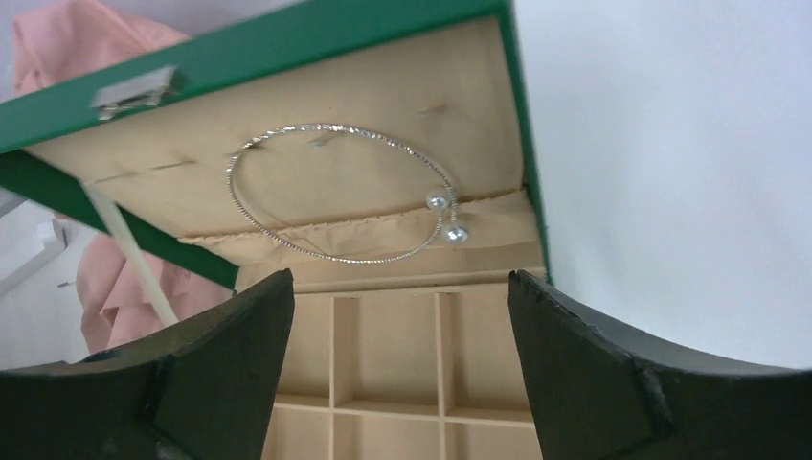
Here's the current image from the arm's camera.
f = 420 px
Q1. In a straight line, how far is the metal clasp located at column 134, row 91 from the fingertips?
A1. roughly 10.5 cm

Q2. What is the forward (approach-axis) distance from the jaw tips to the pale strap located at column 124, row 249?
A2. It's 5.7 cm.

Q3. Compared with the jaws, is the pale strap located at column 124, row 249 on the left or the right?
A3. I'm going with left.

